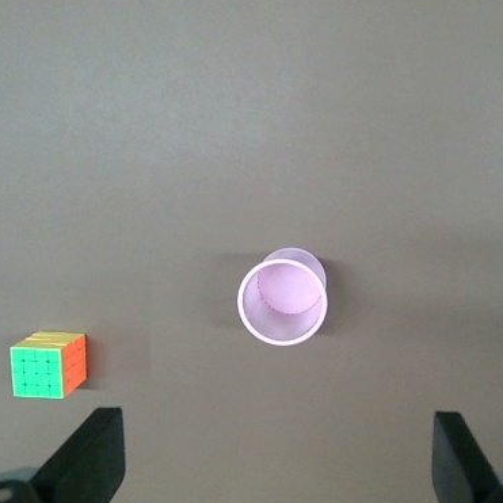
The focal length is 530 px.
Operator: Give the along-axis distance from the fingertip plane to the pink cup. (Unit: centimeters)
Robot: 43.7 centimetres
